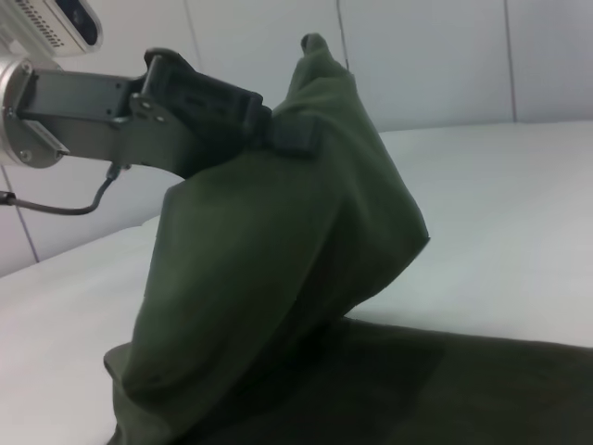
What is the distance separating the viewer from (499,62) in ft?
3.37

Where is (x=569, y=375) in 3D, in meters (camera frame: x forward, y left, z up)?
(0.340, -0.160, -0.090)

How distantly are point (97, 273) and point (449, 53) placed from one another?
2.512 ft

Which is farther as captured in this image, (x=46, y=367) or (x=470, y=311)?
(x=46, y=367)

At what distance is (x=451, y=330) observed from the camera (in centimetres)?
41.8

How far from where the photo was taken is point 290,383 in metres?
0.39

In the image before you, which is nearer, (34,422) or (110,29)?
(34,422)

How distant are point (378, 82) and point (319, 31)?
6.69 inches

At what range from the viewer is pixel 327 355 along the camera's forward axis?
1.346 ft

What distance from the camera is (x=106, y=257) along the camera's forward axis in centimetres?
80.2

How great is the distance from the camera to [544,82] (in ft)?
3.22

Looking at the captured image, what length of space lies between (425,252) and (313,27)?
31.38 inches

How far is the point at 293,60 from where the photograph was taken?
3.910 ft

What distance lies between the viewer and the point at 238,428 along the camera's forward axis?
0.35 m

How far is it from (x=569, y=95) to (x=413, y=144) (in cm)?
27.5

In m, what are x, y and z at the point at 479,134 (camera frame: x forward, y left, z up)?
(1.026, -0.323, 0.163)

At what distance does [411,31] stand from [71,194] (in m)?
0.72

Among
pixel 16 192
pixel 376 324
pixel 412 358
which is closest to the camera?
pixel 412 358

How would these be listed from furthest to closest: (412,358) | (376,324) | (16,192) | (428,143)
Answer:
(428,143) → (16,192) → (376,324) → (412,358)

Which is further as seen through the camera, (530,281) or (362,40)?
(362,40)

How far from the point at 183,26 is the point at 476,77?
55.0 cm

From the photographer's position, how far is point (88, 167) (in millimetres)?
905

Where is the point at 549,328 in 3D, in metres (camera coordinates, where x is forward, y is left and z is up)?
(0.394, -0.172, -0.072)
